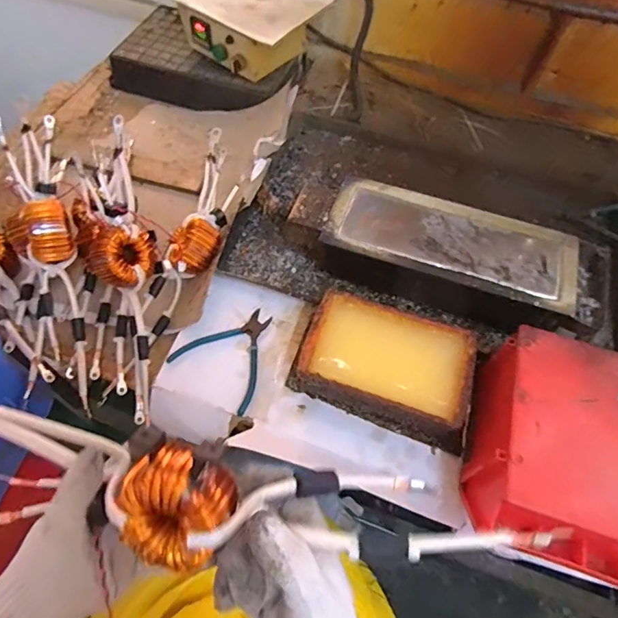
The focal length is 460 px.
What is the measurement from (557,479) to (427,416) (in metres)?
0.14

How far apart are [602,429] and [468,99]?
0.74 m

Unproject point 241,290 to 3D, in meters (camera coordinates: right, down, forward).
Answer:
(-0.098, -0.027, 0.658)

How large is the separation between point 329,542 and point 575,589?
3.803ft

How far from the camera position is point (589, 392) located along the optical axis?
0.50 meters

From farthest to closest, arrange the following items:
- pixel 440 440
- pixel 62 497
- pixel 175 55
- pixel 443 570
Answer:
pixel 443 570 > pixel 175 55 > pixel 440 440 > pixel 62 497

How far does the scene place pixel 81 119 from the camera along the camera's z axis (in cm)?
86.4

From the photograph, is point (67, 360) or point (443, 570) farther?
point (443, 570)

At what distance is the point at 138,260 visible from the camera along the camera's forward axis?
0.62 metres

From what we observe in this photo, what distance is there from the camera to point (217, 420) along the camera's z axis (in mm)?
574

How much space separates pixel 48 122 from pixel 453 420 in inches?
24.78

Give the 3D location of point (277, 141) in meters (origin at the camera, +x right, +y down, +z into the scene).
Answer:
(-0.050, -0.266, 0.723)

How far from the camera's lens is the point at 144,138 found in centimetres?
83.9

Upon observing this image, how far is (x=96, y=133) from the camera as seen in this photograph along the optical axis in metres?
0.86

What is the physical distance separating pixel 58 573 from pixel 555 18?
3.437 ft

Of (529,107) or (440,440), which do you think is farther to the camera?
(529,107)

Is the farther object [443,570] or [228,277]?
[443,570]

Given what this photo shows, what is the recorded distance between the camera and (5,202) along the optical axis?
77.5cm

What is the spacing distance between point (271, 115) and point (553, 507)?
0.71 m

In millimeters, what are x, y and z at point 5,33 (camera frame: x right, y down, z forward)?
(-773, -699, 1142)

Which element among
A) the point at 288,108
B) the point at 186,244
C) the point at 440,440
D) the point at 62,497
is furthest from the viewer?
the point at 288,108

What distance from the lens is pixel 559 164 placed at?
854mm

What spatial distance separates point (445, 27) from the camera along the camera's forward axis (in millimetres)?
873
